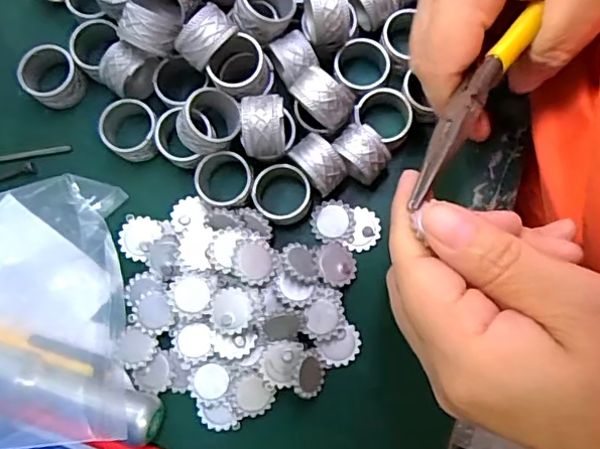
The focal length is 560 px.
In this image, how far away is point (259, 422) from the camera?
26.0cm

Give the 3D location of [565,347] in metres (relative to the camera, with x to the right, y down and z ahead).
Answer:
(0.072, 0.033, 0.148)

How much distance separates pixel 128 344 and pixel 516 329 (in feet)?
0.604

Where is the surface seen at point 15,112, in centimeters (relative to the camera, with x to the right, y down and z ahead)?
(-15.0, -5.9, 30.4)

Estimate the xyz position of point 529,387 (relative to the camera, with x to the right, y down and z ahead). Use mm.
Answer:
(62, 44, 148)

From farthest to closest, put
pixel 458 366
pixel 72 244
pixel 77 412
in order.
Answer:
pixel 72 244 → pixel 77 412 → pixel 458 366

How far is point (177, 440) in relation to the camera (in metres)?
0.263

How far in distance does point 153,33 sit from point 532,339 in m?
0.206

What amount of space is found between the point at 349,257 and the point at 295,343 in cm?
4.8

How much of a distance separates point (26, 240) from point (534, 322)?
0.239 m

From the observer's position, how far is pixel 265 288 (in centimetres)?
25.9

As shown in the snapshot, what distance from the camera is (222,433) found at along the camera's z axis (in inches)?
10.30

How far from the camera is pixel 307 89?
0.250 meters

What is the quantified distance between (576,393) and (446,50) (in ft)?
0.408

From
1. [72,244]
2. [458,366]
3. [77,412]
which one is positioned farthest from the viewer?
[72,244]

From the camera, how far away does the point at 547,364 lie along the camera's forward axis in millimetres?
148

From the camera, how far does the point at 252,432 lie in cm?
26.0

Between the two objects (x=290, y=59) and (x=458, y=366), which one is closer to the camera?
(x=458, y=366)

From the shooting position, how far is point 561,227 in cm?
19.9

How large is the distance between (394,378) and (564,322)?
0.404 ft

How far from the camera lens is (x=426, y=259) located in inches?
6.97

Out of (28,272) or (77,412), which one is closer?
(77,412)

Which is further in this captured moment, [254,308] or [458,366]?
[254,308]
